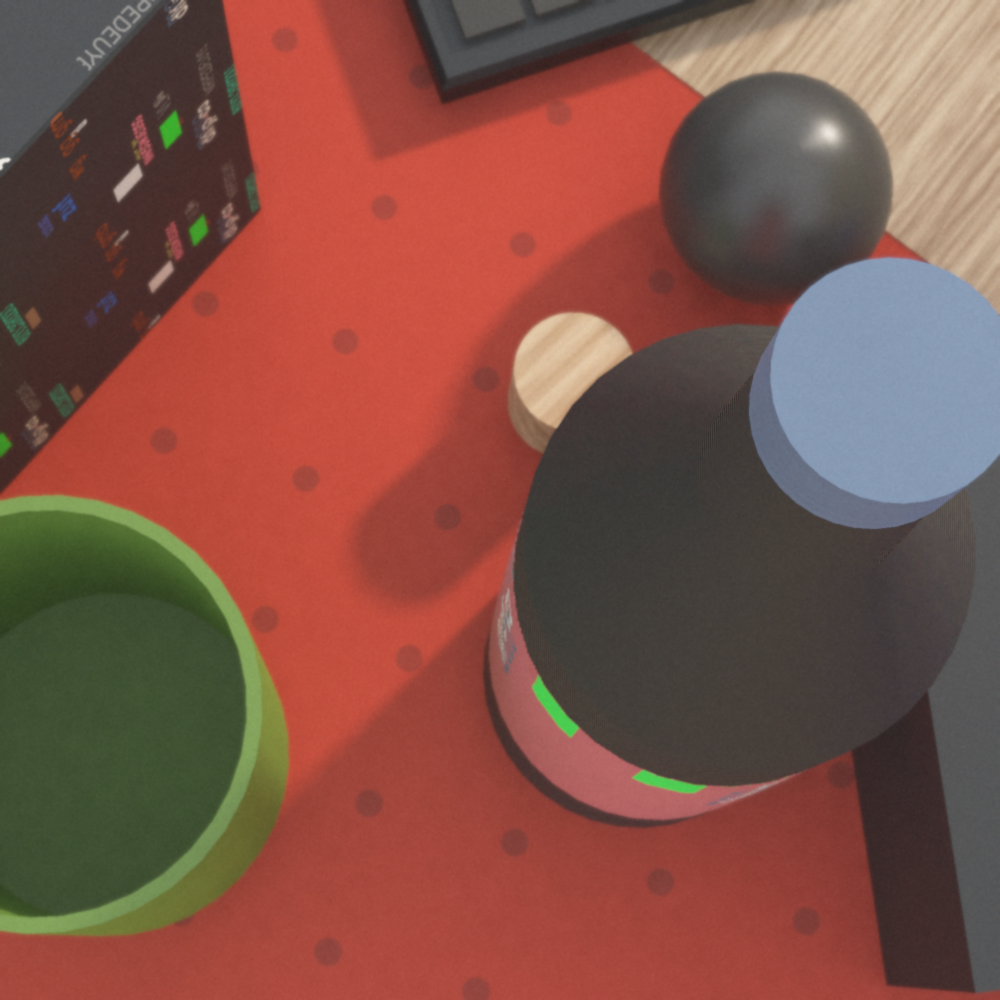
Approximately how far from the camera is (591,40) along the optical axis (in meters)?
0.59

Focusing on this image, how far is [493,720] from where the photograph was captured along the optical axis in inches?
21.99

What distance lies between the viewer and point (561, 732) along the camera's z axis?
0.44m

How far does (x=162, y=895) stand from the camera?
1.469ft

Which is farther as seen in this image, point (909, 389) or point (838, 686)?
point (838, 686)

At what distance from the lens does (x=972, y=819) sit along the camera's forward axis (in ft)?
1.57

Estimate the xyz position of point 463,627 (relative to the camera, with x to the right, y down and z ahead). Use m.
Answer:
(-0.009, 0.031, 0.570)

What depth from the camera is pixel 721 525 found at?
0.33 meters

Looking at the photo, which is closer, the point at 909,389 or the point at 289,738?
the point at 909,389

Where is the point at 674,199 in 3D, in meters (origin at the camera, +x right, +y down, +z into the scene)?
(0.042, -0.072, 0.553)

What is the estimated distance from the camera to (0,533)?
470mm

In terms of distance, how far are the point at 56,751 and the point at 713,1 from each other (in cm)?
24.9

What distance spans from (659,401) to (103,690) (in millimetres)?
240

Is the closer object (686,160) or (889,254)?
(686,160)

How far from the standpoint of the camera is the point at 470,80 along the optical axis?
22.97 inches

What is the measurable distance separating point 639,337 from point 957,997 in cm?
18.0

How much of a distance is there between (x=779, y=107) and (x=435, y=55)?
9.4 cm

